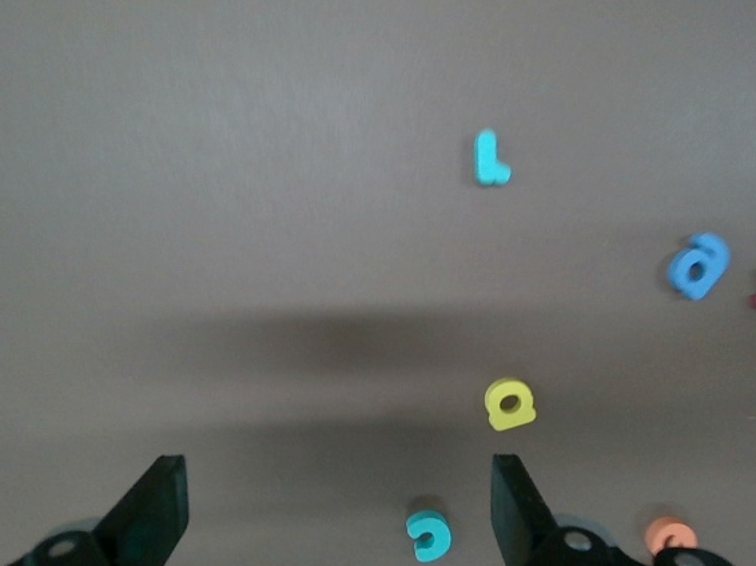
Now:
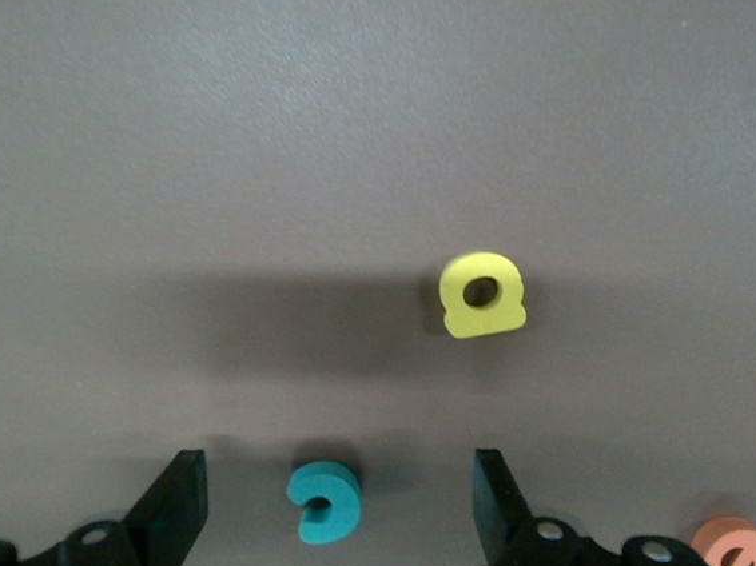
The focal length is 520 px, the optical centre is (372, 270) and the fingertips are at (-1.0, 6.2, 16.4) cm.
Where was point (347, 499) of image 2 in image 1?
[443, 531]
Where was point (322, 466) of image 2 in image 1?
[426, 513]
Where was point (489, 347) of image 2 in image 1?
[516, 433]
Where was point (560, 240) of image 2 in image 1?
[550, 367]
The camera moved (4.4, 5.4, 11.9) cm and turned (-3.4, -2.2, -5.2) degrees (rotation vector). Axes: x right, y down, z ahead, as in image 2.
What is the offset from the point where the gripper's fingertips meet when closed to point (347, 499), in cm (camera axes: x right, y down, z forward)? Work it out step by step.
Same point in image 1: (443, 531)
Lens distortion: small
Corrected for the turn = (443, 531) rotated by (3.4, 2.2, 5.2) degrees = (439, 501)
Parallax in x = 439 - 347 = 92 px
Pixels from centre = 439 - 372 = 67 px
Depth = (focal length * move right - pixels from centre * move ahead) / parallax = (520 * 4.4 - 67 * 11.9) / 92 = (2288 - 797.3) / 92 = 1490.7 / 92 = 16.2 cm
Right of the camera = (x - centre x) * depth / focal length = (347 - 372) * 16.2 / 520 = -0.8 cm
Down from the camera = (y - centre y) * depth / focal length = (499 - 270) * 16.2 / 520 = 7.1 cm
Offset = (right, down, depth) - fingertips = (-0.8, 7.1, 16.2) - (-1.0, 6.2, 16.4) = (0.2, 0.9, -0.2) cm
Between the fingers? yes
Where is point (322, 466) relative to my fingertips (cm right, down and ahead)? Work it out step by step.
Same point in image 1: (426, 513)
Lens distortion: small
Corrected for the turn = (426, 513) rotated by (3.4, 2.2, 5.2) degrees = (424, 482)
Parallax in x = 424 - 322 = 102 px
Pixels from centre = 424 - 372 = 52 px
Depth = (focal length * move right - pixels from centre * move ahead) / parallax = (520 * 4.4 - 52 * 11.9) / 102 = (2288 - 618.8) / 102 = 1669.2 / 102 = 16.4 cm
Right of the camera = (x - centre x) * depth / focal length = (322 - 372) * 16.4 / 520 = -1.6 cm
Down from the camera = (y - centre y) * depth / focal length = (466 - 270) * 16.4 / 520 = 6.2 cm
Offset = (right, down, depth) - fingertips = (-1.6, 6.2, 16.4) - (-1.0, 6.2, 16.4) = (-0.6, 0.0, 0.0) cm
Between the fingers? yes
